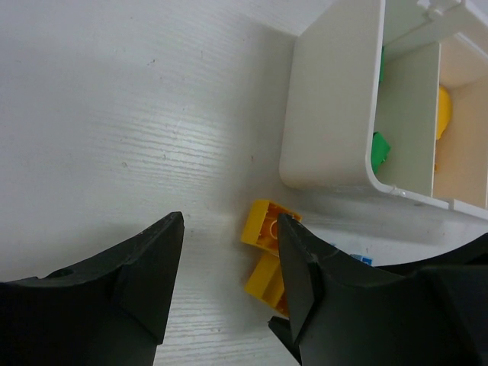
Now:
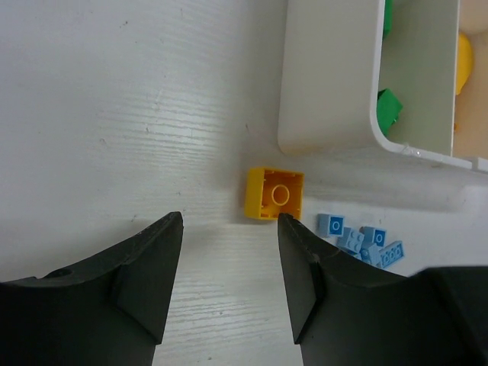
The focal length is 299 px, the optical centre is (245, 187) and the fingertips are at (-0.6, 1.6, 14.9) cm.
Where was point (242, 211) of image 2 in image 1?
[241, 238]
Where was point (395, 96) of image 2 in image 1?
[384, 138]
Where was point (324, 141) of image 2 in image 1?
[324, 178]
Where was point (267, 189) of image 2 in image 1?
[267, 222]
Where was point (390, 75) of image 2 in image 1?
[381, 119]
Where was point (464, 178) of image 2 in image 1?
[443, 214]
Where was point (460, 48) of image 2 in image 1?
[441, 99]
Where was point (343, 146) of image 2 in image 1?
[341, 184]
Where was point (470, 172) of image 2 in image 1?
[447, 211]
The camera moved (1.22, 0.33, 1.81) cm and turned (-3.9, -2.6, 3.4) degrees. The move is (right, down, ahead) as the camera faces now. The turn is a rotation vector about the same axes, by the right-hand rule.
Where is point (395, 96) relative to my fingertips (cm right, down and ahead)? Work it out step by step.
In image 1: (384, 138)
Lens distortion: small
Corrected for the turn = (384, 138) rotated by (3.9, 2.6, -3.4) degrees = (399, 107)
Shift in y = 107 - 96 = 11 px
Pixels from centre = 107 - 187 = -80 px
Depth = (focal length * move down - pixels from centre * move ahead) / shift = (299 * 0.33 - (-80) * 1.81) / 11 = (98.67 - (-144.8)) / 11 = 243.47 / 11 = 22.1 cm
Right of the camera = (x - centre x) * depth / focal length = (395 - 245) * 22.1 / 299 = 11.1 cm
Down from the camera = (y - centre y) * depth / focal length = (96 - 187) * 22.1 / 299 = -6.7 cm
From the fingertips = (right, down, depth) - fingertips = (11.1, -6.7, 22.1) - (-0.6, 1.6, 14.9) = (11.7, -8.3, 7.2) cm
If I closed now, would that point be between the fingertips? no
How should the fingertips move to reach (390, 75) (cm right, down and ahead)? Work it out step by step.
In image 1: (381, 119)
Lens distortion: small
Corrected for the turn = (381, 119) rotated by (3.9, 2.6, -3.4) degrees = (395, 87)
Shift in y = 87 - 75 = 12 px
Pixels from centre = 87 - 187 = -100 px
Depth = (focal length * move down - pixels from centre * move ahead) / shift = (299 * 0.33 - (-100) * 1.81) / 12 = (98.67 - (-181)) / 12 = 279.67 / 12 = 23.3 cm
Right of the camera ~ 11.5 cm
Down from the camera ~ -8.8 cm
From the fingertips = (right, down, depth) - fingertips = (11.5, -8.8, 23.3) - (-0.6, 1.6, 14.9) = (12.1, -10.4, 8.4) cm
If I closed now, would that point be between the fingertips? no
